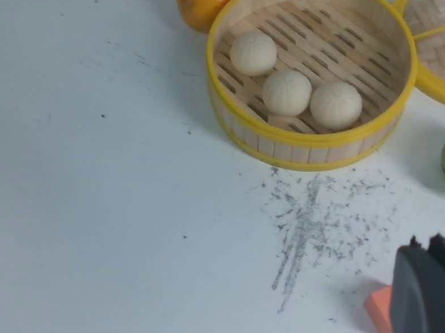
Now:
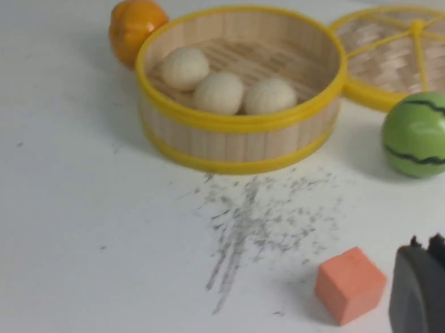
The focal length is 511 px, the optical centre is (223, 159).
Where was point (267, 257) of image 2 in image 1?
[325, 264]
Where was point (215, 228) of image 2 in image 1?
[279, 228]
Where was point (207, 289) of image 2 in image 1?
[272, 289]
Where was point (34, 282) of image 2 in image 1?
[129, 271]
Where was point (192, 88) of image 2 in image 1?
[261, 77]
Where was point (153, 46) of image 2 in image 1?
[222, 23]
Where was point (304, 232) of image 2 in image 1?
[359, 242]
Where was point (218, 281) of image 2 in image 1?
[282, 282]
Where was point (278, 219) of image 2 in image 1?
[336, 224]
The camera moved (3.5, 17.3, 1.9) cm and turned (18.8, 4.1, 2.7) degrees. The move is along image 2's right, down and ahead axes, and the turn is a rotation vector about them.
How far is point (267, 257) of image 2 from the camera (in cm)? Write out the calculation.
Match in image 1: (325, 264)
Lens distortion: small
Without the rotation = (325, 264) rotated by (-18.8, -4.1, -2.7) degrees = (308, 451)
Parallax in y = 451 - 257 = 194 px
Pixels from centre = 451 - 159 = 292 px
Depth = (focal length * move down - pixels from centre * move ahead) / parallax = (511 * 17.3 - 292 * 1.9) / 194 = (8840.3 - 554.8) / 194 = 8285.5 / 194 = 42.7 cm
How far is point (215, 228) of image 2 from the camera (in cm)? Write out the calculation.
Match in image 1: (279, 228)
Lens distortion: small
Without the rotation = (279, 228) rotated by (-18.8, -4.1, -2.7) degrees = (254, 410)
Parallax in y = 410 - 228 = 182 px
Pixels from centre = 410 - 159 = 251 px
Depth = (focal length * move down - pixels from centre * move ahead) / parallax = (511 * 17.3 - 251 * 1.9) / 182 = (8840.3 - 476.9) / 182 = 8363.4 / 182 = 46.0 cm
